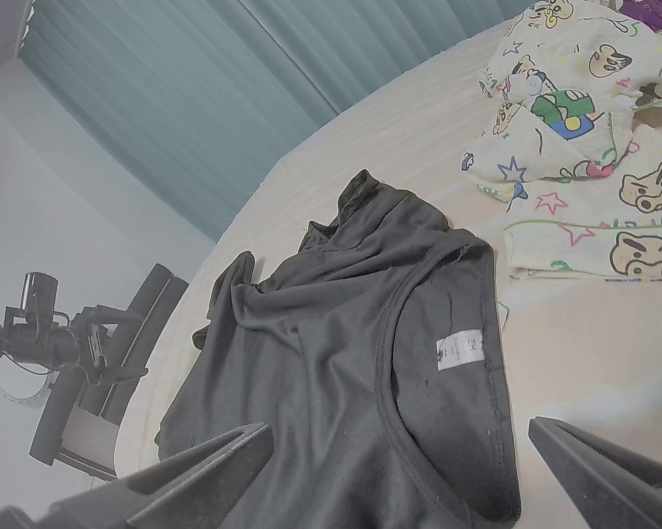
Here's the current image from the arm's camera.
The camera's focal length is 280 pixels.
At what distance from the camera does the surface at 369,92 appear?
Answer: 1381 mm
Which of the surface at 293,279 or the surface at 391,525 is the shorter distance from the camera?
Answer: the surface at 391,525
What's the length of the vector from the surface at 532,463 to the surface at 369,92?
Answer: 1645 mm
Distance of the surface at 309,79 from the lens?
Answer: 1403 mm
